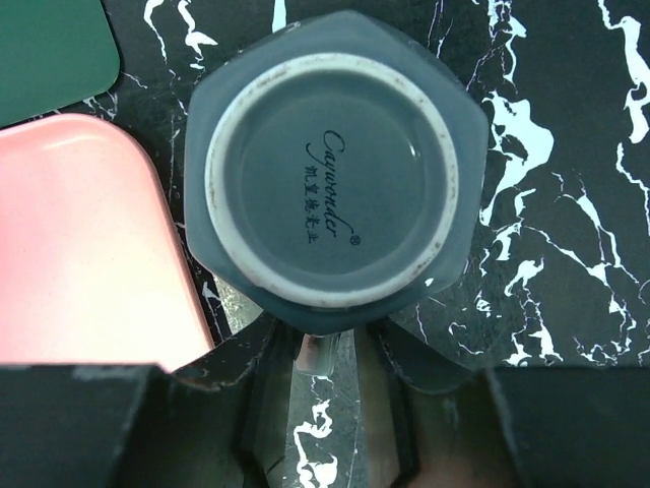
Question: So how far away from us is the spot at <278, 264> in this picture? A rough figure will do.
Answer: 0.08 metres

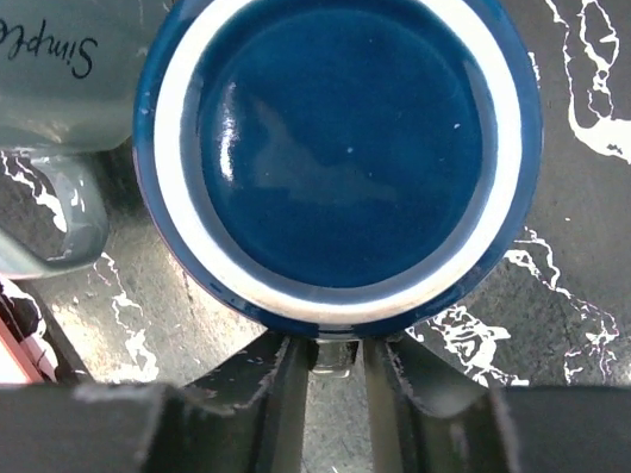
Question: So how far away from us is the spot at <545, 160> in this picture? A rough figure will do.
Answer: 0.17 metres

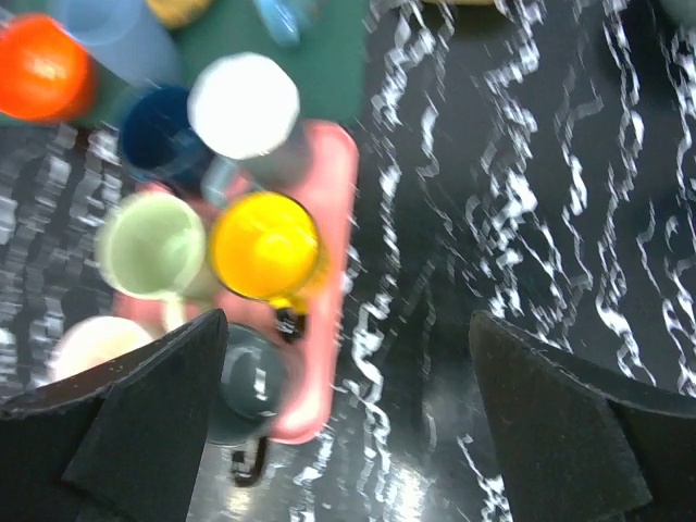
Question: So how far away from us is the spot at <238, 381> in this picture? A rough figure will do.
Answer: 0.38 metres

